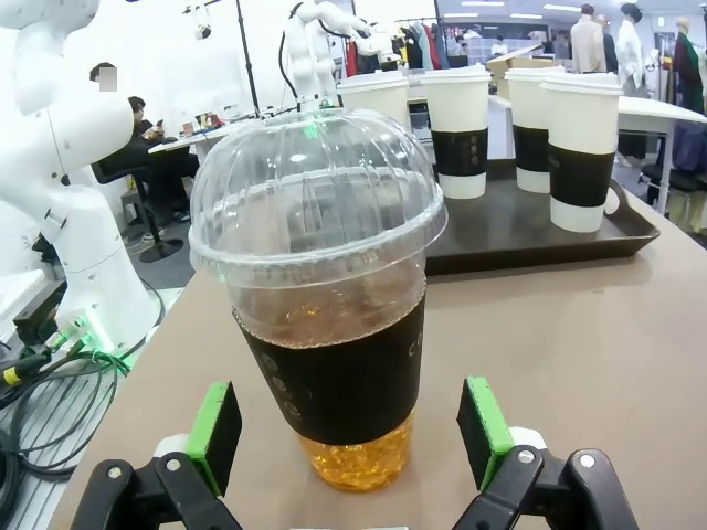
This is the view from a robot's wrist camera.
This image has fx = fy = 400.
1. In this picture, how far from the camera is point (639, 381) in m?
Approximately 0.213 meters.
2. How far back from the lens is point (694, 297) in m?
Depth: 0.269 meters.
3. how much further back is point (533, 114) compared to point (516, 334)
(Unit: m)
Close to 0.163 meters.
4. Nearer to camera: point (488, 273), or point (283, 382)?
Closer: point (283, 382)
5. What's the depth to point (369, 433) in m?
It's about 0.158 meters away.
